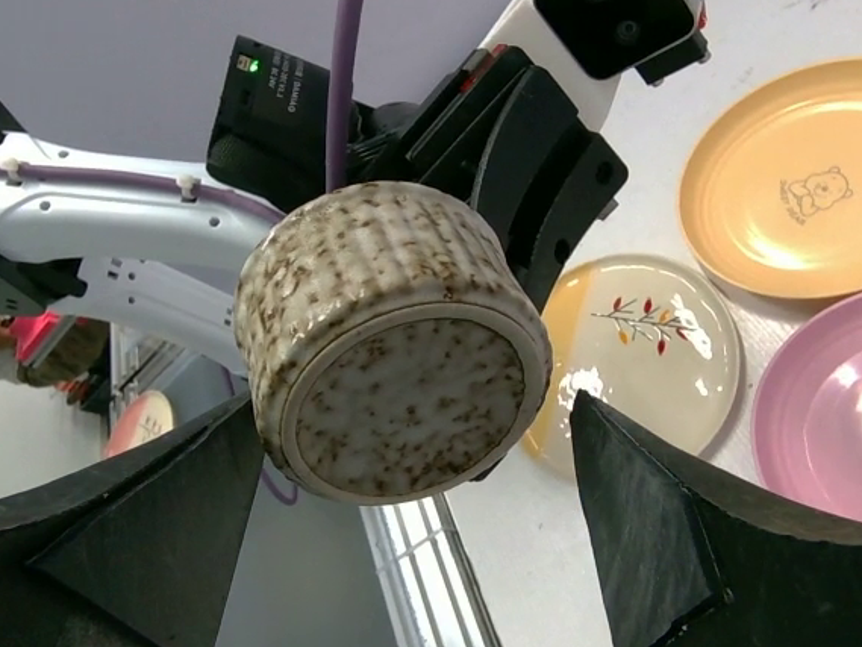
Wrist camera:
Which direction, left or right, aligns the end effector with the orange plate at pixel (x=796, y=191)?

Right

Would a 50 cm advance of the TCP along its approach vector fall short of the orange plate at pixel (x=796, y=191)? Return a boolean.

False

